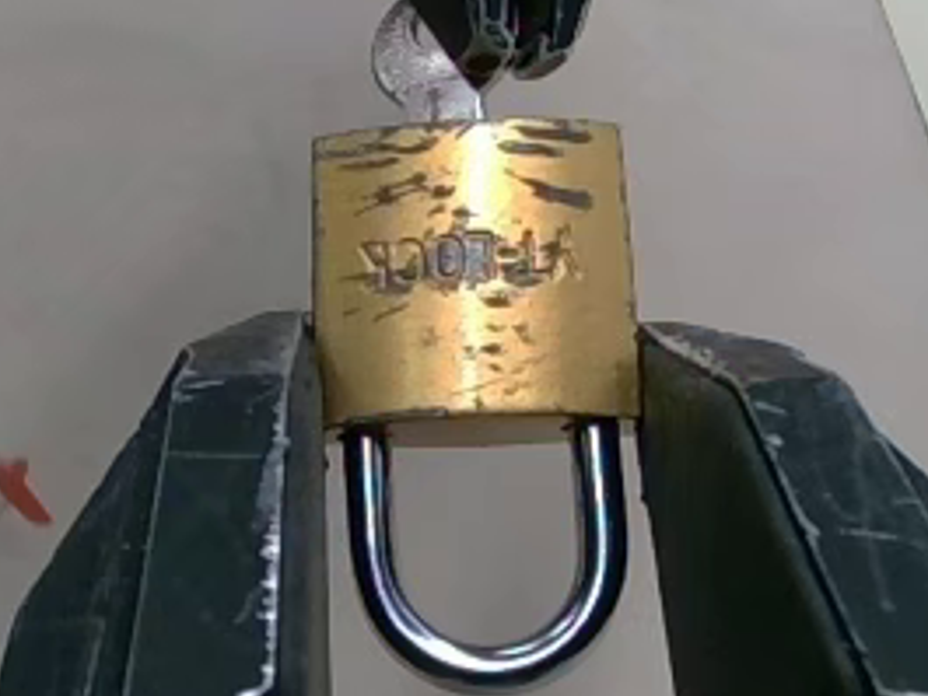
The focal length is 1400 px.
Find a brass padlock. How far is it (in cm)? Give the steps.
Position in the image: (474, 253)
Endpoints: (467, 125), (489, 688)
Size in the image = sqrt((489 - 467)^2 + (688 - 125)^2) = 563 px
Physical size ≈ 4.3 cm
Depth = focal length * physical size / size in the image = 1400 * 4.3 / 563 = 10.7 cm
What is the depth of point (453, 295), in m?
0.106
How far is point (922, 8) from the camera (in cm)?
38.1
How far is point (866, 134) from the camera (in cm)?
34.4
